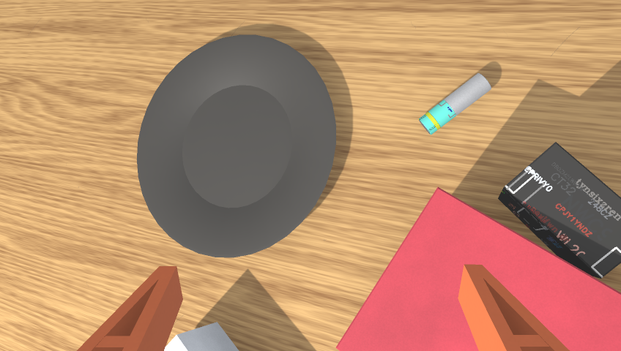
**Question:** Are the jaws nearer the plate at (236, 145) or the surface at (293, 282)?
**Answer:** surface at (293, 282)

**Question:** How far is it, along the gripper's heading, from the fingertips to the box located at (433, 280) (inches)? No need to be exact. Number only.
**Answer:** 3

**Question:** State whether the box located at (433, 280) appears left or right of the gripper.
**Answer:** right

**Question:** Horizontally speaking, is the battery right of the tool tip?
**Answer:** yes

